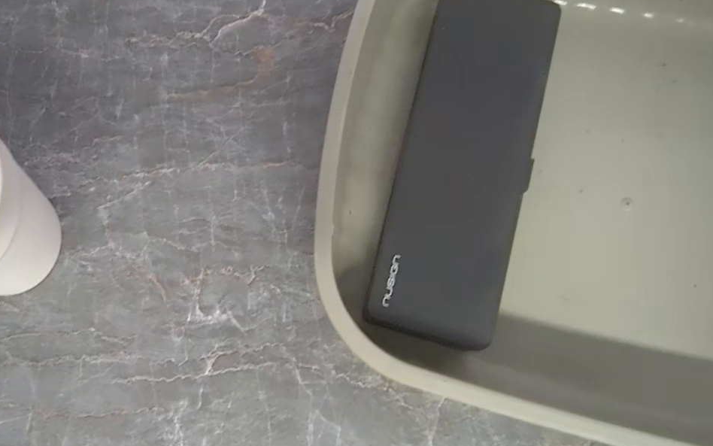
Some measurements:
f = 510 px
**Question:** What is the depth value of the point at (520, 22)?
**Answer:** 33 cm.

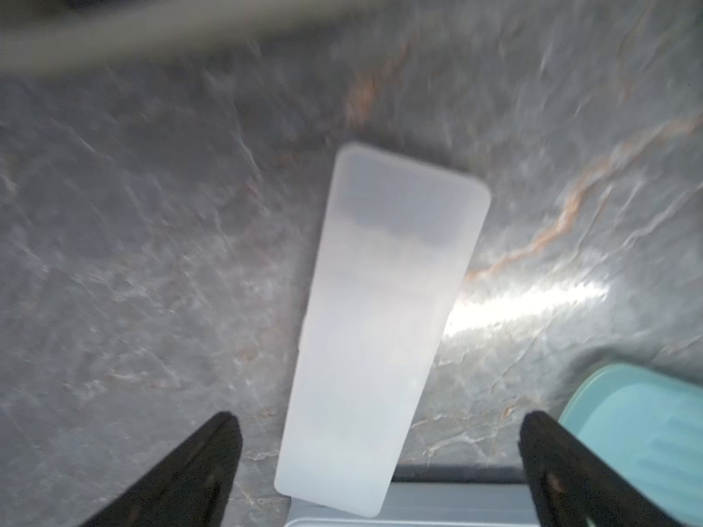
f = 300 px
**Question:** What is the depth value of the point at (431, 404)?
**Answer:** 18 cm.

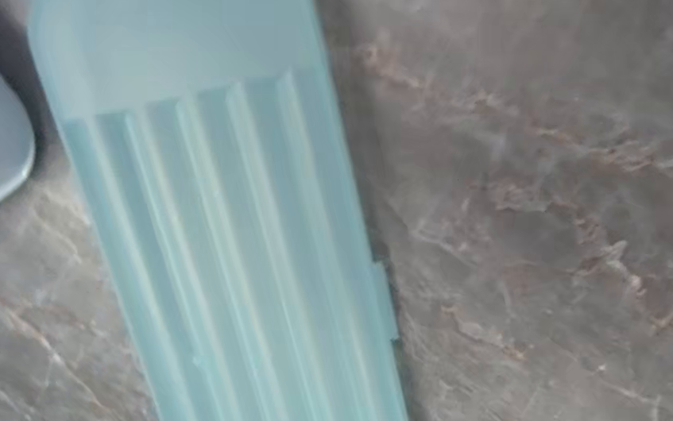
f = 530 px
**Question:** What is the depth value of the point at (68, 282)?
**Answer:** 18 cm.

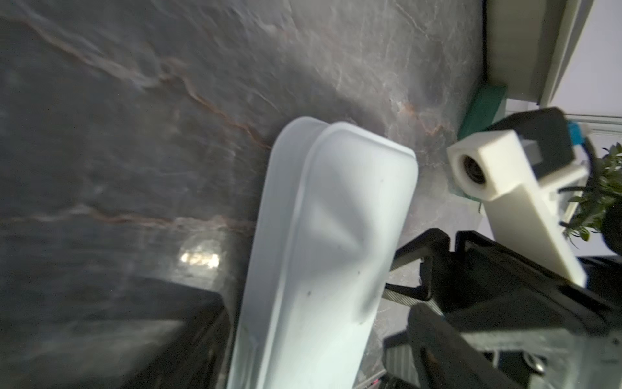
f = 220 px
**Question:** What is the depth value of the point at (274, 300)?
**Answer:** 8 cm.

